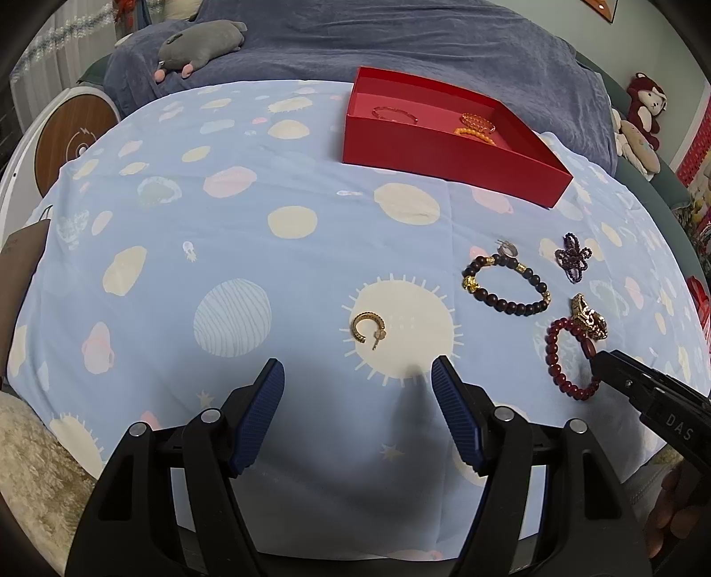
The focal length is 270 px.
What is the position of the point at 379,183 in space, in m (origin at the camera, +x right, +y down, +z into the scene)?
(0.020, -0.089, 0.220)

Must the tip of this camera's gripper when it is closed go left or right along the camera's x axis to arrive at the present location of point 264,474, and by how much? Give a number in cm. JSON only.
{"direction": "left", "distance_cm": 4.2}

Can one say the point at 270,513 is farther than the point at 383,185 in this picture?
No

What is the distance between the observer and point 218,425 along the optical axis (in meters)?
0.068

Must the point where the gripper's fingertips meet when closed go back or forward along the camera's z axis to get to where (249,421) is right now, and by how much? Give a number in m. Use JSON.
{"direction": "back", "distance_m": 0.054}

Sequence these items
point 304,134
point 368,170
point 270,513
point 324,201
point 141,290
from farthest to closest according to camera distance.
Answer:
point 304,134 > point 368,170 > point 324,201 > point 141,290 > point 270,513

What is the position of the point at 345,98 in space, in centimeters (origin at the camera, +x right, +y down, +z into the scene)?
(-1.5, -28.6, 34.1)

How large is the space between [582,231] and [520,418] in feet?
0.967

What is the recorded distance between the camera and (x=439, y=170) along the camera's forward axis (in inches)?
9.01

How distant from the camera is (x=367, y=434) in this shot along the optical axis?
0.117 meters

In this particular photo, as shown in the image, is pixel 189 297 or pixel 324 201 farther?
pixel 324 201

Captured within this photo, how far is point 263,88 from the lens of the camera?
1.183ft

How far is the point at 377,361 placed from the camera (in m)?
0.139

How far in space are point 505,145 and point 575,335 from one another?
30.7 cm

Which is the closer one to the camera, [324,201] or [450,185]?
[324,201]

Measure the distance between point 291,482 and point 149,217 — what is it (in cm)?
22.0

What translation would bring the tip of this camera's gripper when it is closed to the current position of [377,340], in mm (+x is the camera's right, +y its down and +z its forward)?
(11, -7, 13)

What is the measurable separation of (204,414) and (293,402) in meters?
0.056

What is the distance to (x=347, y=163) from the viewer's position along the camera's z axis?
0.759ft

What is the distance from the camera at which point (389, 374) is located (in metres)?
0.135

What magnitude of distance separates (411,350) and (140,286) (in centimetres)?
17.8

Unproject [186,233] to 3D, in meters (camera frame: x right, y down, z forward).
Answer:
(-0.124, -0.040, 0.170)

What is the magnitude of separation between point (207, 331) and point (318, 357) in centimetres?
6.4

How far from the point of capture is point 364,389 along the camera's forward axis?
0.425 feet

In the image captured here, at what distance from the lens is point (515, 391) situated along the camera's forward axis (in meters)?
0.134

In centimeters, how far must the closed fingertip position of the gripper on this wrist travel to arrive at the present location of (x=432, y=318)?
5.4

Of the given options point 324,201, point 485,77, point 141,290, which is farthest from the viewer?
point 485,77
